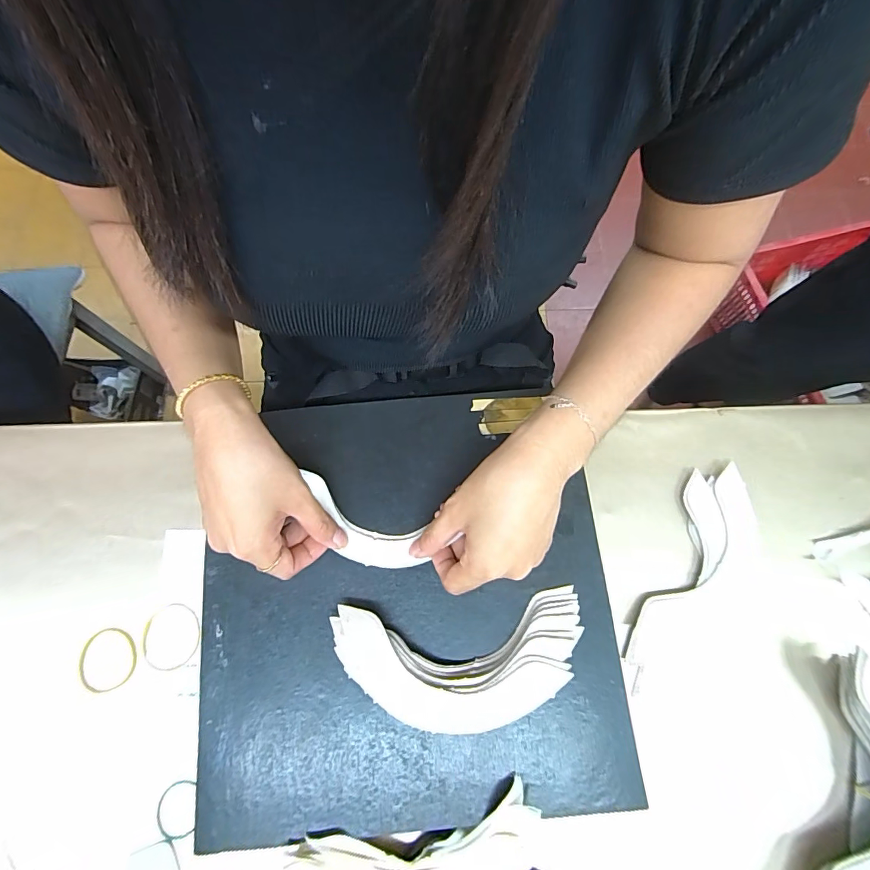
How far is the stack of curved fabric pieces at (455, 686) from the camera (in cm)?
30.0
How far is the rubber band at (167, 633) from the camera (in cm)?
33.5
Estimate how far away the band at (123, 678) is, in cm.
33.0
